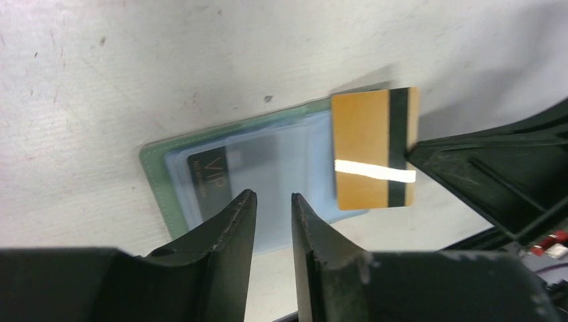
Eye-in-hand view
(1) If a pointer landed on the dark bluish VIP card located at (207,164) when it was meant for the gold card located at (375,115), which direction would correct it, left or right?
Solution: right
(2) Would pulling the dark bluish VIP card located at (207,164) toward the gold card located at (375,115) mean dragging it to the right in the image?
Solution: yes
